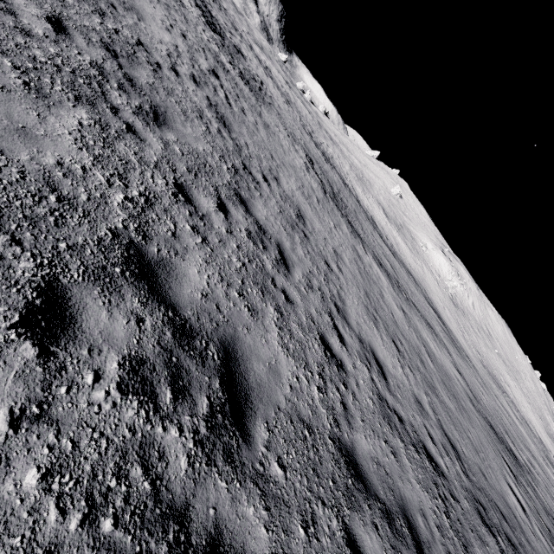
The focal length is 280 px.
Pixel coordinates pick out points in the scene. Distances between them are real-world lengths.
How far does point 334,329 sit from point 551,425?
79.1 metres

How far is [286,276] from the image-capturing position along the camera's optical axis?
6320 millimetres

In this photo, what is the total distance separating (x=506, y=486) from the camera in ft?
37.4

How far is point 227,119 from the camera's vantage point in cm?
987

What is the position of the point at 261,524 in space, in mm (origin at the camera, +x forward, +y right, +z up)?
(2514, -137, -2243)

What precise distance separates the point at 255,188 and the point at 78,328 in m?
6.70

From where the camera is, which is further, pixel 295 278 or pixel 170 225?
pixel 295 278

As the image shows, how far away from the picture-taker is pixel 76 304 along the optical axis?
7.84 ft

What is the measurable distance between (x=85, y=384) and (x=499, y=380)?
53.9 m

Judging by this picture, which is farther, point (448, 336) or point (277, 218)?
point (448, 336)

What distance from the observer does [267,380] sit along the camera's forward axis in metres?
3.81

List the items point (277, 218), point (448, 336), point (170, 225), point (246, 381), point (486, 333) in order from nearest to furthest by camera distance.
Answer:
point (246, 381)
point (170, 225)
point (277, 218)
point (448, 336)
point (486, 333)

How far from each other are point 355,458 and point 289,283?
3.44 m

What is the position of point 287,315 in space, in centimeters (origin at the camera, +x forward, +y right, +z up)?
(533, 21, -74)

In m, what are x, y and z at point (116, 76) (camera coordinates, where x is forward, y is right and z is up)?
(5.48, -3.18, 3.96)

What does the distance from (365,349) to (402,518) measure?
12.5ft

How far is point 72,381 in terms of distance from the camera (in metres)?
2.03

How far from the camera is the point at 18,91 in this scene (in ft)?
11.0

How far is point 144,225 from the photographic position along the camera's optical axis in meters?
3.70

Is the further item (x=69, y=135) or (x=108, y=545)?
(x=69, y=135)

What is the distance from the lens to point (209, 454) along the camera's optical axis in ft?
8.27

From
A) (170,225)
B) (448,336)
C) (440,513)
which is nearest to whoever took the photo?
(170,225)

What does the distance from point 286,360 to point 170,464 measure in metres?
2.43
